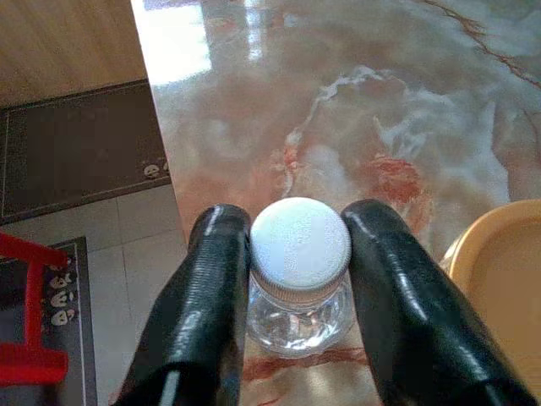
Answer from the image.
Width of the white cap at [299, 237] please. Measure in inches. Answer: 1.0 in
